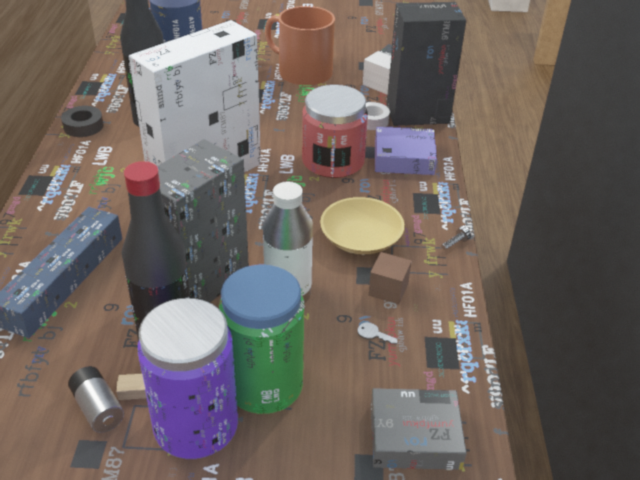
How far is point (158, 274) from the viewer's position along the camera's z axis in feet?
2.385

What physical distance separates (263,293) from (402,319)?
228 mm

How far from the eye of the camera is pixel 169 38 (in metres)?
1.169

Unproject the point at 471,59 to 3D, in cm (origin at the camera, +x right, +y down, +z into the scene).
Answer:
(58.4, -69.6, 295.7)

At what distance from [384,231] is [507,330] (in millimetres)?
1000

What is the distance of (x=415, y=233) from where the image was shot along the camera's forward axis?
988 millimetres

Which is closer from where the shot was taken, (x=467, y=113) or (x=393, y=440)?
(x=393, y=440)

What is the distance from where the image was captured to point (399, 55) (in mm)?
1114

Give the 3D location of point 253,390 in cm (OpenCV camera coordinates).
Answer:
(-6.4, 14.5, 73.8)

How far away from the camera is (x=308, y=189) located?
1054mm

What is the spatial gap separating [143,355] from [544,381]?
1.204 meters

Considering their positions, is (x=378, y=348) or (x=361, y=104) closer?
(x=378, y=348)

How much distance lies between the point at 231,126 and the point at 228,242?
22.0cm

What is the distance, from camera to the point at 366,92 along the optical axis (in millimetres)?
1260

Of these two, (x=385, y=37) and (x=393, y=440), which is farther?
(x=385, y=37)

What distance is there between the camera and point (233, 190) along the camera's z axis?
2.708 ft

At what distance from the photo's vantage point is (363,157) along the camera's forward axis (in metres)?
1.081
